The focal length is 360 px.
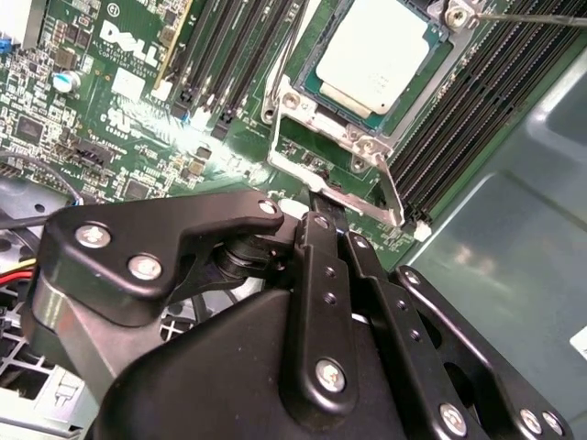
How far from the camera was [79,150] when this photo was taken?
180 mm

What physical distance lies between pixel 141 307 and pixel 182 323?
0.179 meters

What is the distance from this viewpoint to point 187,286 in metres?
0.099

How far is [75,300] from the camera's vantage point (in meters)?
0.067

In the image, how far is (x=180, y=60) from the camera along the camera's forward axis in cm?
16.6

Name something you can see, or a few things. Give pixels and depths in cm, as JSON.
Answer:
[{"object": "thin silvery metal cpu cover", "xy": [335, 128], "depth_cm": 18.5}]

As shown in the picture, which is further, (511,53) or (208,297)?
(208,297)

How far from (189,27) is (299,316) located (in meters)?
0.146

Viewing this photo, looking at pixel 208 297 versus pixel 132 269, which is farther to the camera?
pixel 208 297

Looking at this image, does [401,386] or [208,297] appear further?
[208,297]

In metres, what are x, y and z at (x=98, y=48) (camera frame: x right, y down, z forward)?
(-0.089, -0.079, 0.166)

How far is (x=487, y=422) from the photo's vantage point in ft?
0.276

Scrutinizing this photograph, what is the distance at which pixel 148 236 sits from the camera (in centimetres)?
7.7

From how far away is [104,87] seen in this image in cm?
17.4

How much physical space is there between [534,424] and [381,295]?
0.042 m

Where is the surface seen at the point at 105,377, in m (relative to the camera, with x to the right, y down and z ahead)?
(-0.031, 0.027, 0.060)

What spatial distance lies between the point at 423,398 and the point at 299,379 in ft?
0.082

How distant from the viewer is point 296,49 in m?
0.169
